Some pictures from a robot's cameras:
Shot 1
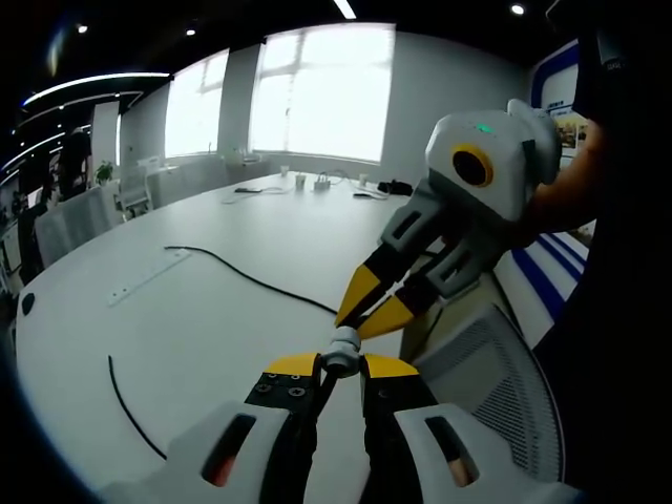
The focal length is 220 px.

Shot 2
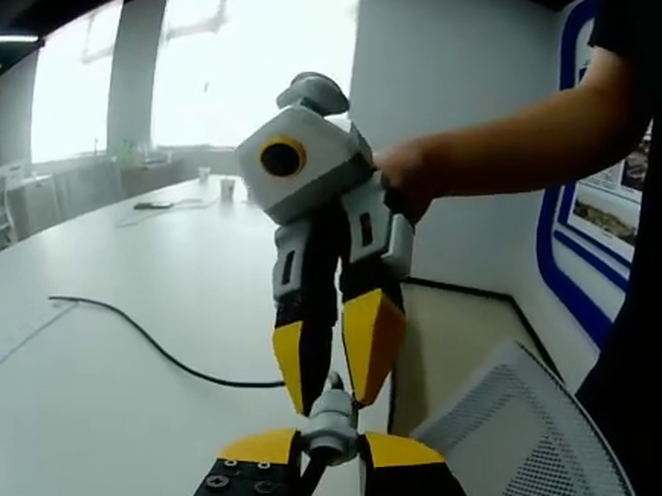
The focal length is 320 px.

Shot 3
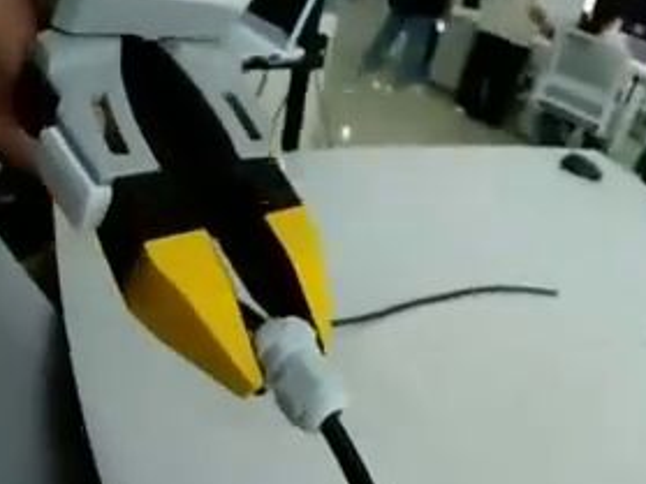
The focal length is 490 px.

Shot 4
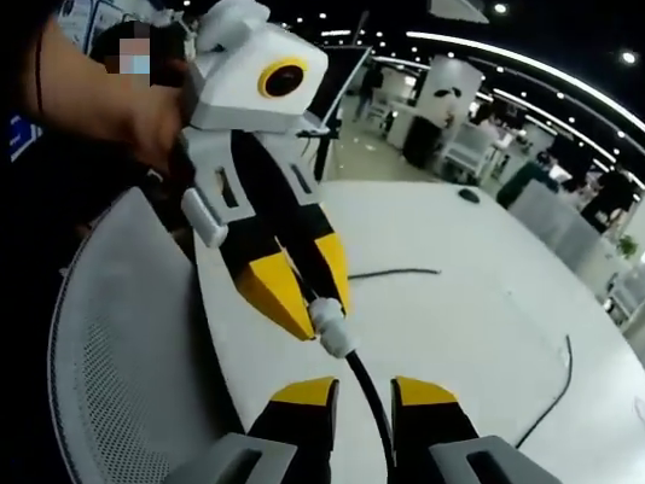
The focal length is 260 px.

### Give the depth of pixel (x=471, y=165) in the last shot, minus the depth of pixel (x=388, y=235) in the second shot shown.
90.8 inches.

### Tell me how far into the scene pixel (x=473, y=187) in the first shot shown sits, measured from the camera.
About 4.4 inches.

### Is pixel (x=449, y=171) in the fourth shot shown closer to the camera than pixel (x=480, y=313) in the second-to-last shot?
No.

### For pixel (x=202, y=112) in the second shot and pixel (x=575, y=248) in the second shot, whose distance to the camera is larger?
Pixel (x=202, y=112) in the second shot.

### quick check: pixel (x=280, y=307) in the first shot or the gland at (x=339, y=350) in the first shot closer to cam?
The gland at (x=339, y=350) in the first shot.

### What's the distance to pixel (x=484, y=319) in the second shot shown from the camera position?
About 86.0 inches.

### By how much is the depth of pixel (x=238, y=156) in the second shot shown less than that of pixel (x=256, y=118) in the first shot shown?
92.2 inches.

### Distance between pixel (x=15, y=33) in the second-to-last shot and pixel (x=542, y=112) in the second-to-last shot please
About 138.9 inches.

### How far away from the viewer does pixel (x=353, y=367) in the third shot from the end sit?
About 5.1 inches.

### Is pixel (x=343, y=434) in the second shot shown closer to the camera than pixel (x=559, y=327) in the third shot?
Yes.

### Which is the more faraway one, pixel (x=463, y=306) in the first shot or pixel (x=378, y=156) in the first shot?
Pixel (x=378, y=156) in the first shot.

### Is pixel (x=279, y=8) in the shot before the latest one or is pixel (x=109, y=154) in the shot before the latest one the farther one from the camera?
Pixel (x=279, y=8) in the shot before the latest one.

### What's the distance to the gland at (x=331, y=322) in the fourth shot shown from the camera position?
About 4.7 inches.

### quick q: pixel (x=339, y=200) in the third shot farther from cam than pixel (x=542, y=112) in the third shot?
No.

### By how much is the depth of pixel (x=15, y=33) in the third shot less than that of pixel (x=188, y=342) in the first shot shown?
6.0 inches.

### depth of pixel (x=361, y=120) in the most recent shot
About 183.6 inches.

